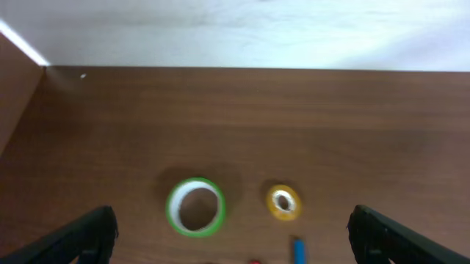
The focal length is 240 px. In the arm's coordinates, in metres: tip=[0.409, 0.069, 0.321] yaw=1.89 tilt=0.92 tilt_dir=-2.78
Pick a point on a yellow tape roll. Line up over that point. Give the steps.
Yellow tape roll: pixel (286, 212)
Where the gripper would land: (243, 243)
Offset right in the image: about 0.073 m
Offset up in the image: about 0.048 m
Image right, in the arm's axes = (cos(yaw), sin(yaw)) = (cos(1.89), sin(1.89)) = (-0.314, 0.949)
Image up, in the arm's axes = (-sin(yaw), cos(yaw)) = (-0.949, -0.314)
Move = offset right * image right + offset up * image up = 0.073 * (-0.314, 0.949) + 0.048 * (-0.949, -0.314) = (-0.068, 0.054) m
Target = tip + move = (0.409, 0.069) + (-0.068, 0.054) = (0.341, 0.123) m
Length of the move = sqrt((-0.068)^2 + 0.054^2) = 0.087 m
Lined up before the move (within 0.02 m)? 0.087 >= 0.02, so no
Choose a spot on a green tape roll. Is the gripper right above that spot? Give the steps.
Green tape roll: pixel (194, 183)
Where the gripper would land: (243, 243)
Offset right in the image: about -0.080 m
Offset up in the image: about 0.089 m
Image right, in the arm's axes = (cos(yaw), sin(yaw)) = (cos(1.89), sin(1.89)) = (-0.314, 0.949)
Image up, in the arm's axes = (-sin(yaw), cos(yaw)) = (-0.949, -0.314)
Move = offset right * image right + offset up * image up = -0.080 * (-0.314, 0.949) + 0.089 * (-0.949, -0.314) = (-0.059, -0.104) m
Target = tip + move = (0.409, 0.069) + (-0.059, -0.104) = (0.350, -0.035) m
Length of the move = sqrt((-0.059)^2 + (-0.104)^2) = 0.120 m
Lined up (within 0.02 m)? 0.120 >= 0.02, so no
